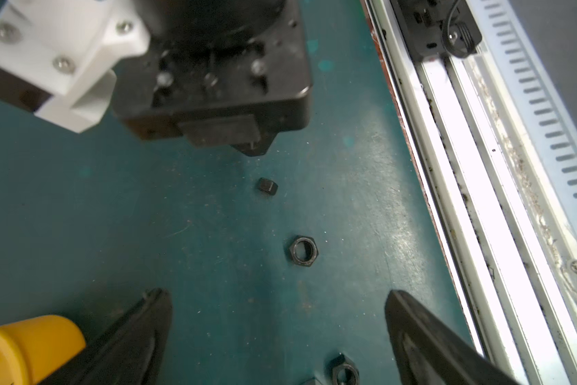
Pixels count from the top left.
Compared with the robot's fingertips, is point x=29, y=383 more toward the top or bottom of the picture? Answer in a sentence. Point x=29, y=383 is nearer the bottom of the picture than the robot's fingertips.
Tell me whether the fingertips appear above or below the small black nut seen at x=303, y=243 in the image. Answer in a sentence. The fingertips appear below the small black nut seen at x=303, y=243 in the image.
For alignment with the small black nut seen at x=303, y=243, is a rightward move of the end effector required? yes
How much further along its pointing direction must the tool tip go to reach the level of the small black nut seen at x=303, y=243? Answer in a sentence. The forward offset of the small black nut seen at x=303, y=243 from the gripper's fingertips along the tool axis is 10.0 cm.
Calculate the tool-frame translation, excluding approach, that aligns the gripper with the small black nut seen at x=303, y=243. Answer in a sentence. The in-plane displacement from the gripper axis to the small black nut seen at x=303, y=243 amounts to 2.3 cm right and 6.2 cm down.
